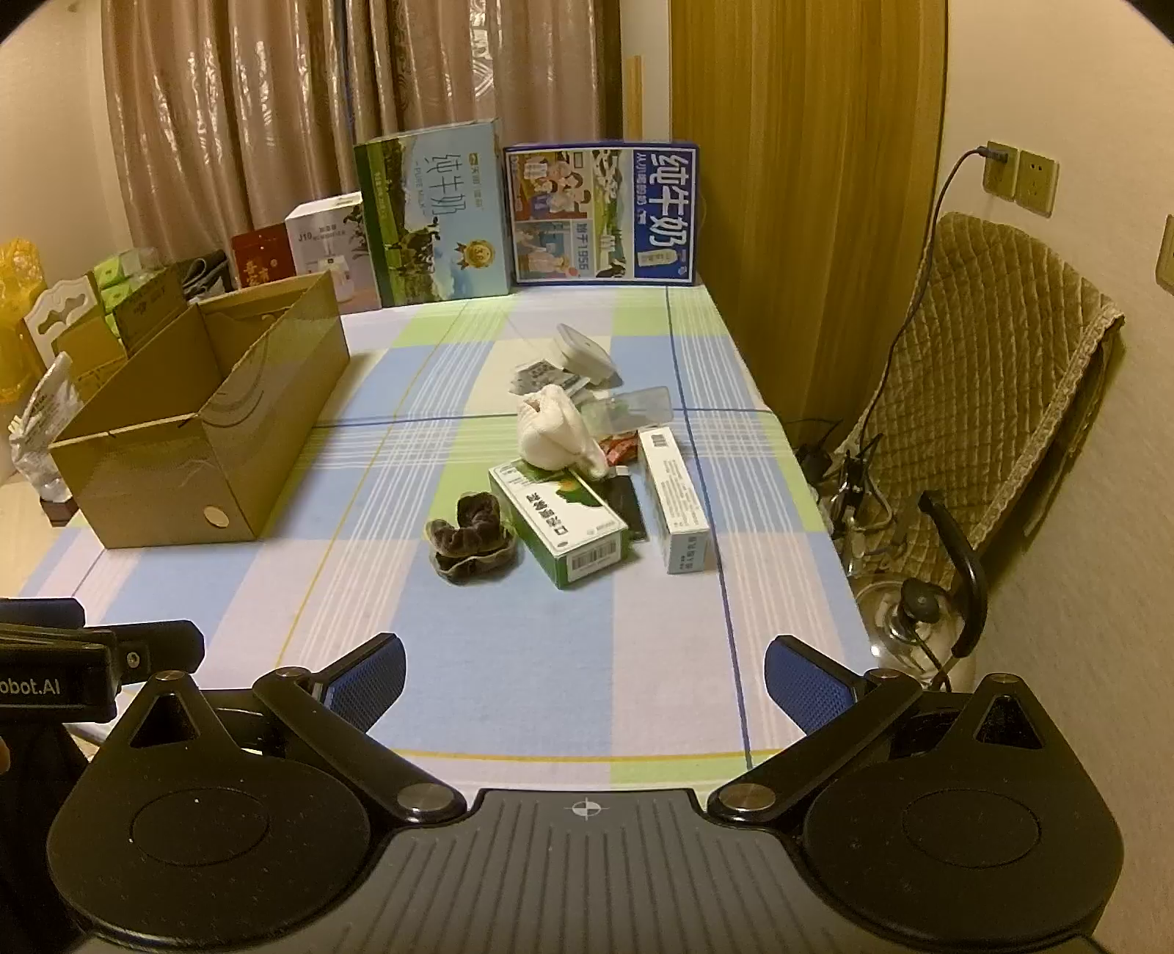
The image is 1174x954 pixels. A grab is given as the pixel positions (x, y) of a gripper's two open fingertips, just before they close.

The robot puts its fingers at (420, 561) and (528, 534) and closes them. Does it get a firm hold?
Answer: No

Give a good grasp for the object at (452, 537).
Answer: [[451, 517], [508, 576]]

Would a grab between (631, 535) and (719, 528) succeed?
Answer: Yes

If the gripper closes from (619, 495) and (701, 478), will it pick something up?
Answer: Yes

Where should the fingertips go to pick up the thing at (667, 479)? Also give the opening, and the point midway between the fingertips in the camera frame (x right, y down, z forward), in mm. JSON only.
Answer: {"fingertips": [[619, 510], [715, 503]], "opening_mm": 73, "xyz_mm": [63, -1, 411]}

